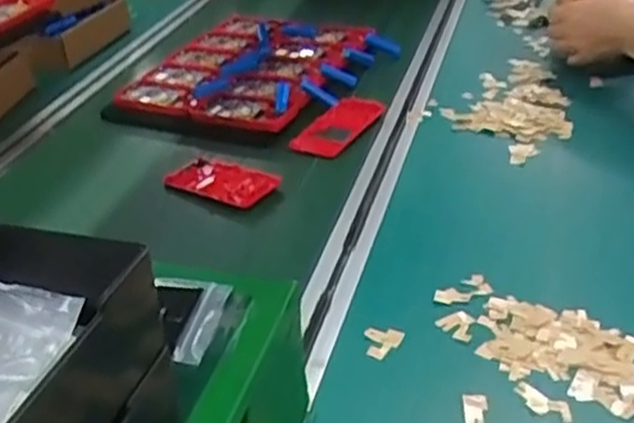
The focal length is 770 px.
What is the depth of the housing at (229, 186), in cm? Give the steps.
Edge pixels: (174, 170), (269, 196)
Physical size ≈ 10.5 cm
Apparent size = √((269 − 174)² + (196 − 170)²) = 98 px
Depth = focal length × physical size ÷ apparent size = 770 × 10.5 ÷ 98 = 82.5 cm
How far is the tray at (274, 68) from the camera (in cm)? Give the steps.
Edge pixels: (113, 105), (399, 49)
Physical size ≈ 41.1 cm
Apparent size = √((399 − 113)² + (105 − 49)²) = 291 px
Depth = focal length × physical size ÷ apparent size = 770 × 41.1 ÷ 291 = 108.8 cm
